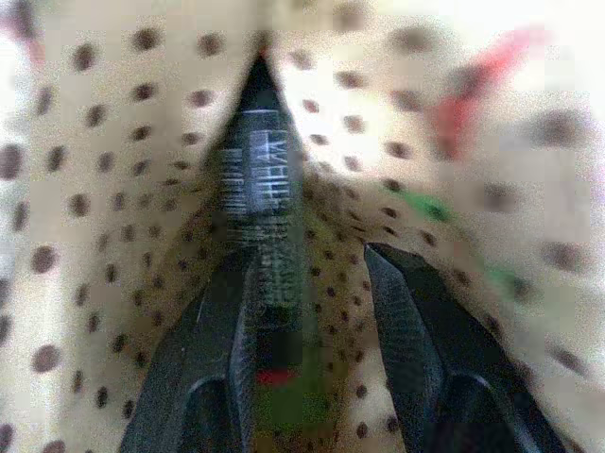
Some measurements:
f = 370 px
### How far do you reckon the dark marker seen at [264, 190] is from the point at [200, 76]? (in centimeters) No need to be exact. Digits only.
4

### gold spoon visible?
No.

